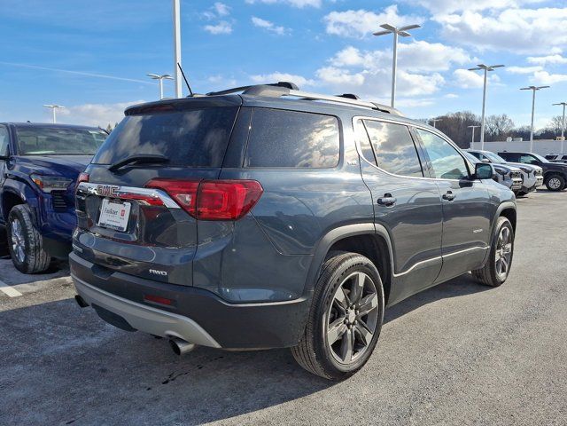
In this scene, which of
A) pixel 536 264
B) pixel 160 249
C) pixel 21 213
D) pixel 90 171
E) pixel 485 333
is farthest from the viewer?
pixel 536 264

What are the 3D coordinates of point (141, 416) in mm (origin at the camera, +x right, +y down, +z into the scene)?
(-811, 1160, 2615)

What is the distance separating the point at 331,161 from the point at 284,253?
30.0 inches

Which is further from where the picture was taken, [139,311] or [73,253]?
[73,253]

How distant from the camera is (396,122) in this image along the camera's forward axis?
12.4ft

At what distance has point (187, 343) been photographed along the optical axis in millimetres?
2645

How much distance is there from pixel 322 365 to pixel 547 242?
22.1ft

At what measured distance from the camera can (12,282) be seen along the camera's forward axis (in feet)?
16.9

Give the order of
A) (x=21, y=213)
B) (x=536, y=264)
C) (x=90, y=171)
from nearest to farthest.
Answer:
1. (x=90, y=171)
2. (x=21, y=213)
3. (x=536, y=264)

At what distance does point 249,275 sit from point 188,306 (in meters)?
0.37

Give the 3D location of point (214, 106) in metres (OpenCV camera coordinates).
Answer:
(-0.40, -0.63, 2.68)

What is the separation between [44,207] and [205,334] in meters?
3.21

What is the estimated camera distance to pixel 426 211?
3672mm

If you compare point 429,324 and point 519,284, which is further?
point 519,284

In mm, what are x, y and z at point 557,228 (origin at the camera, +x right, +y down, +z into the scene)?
(5814, 329, 9719)

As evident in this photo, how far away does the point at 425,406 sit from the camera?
2725 mm

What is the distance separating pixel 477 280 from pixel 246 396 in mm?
3494

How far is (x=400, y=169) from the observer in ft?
11.8

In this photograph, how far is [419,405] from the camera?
2744 mm

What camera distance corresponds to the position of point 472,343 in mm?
3615

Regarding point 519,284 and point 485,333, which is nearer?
point 485,333

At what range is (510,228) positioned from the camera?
5398 millimetres

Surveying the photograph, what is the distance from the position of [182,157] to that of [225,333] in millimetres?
1013
